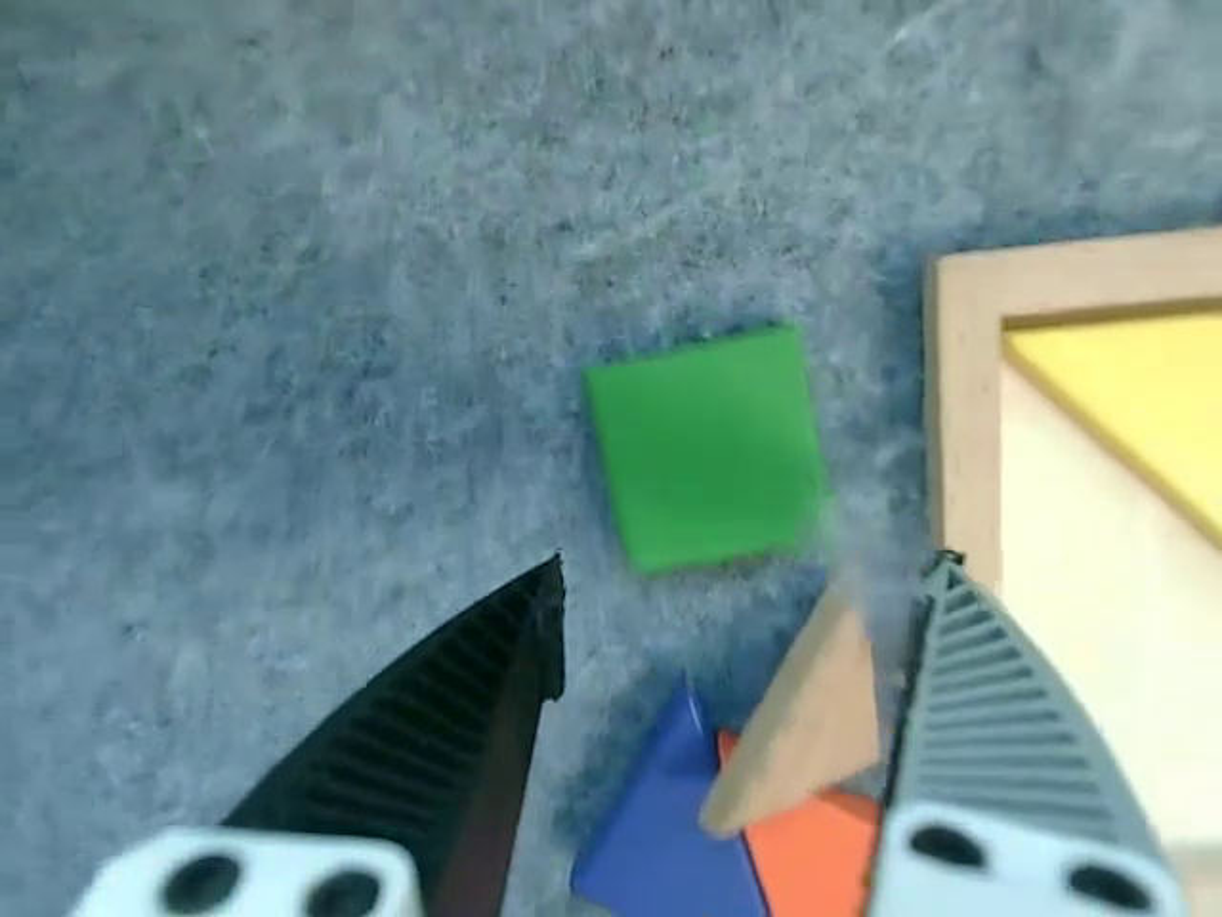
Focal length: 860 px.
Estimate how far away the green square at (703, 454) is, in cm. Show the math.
Real size ≈ 3.5 cm
Opposite edges: (606, 474), (816, 432)
Size in pixels = √((816 - 606)² + (474 - 432)²) = 214 px
Depth = focal length · real size / size in pixels = 860 · 3.5 / 214 = 14.1 cm
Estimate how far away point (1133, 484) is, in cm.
14.3
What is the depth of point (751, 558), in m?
0.153
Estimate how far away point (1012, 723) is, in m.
0.089
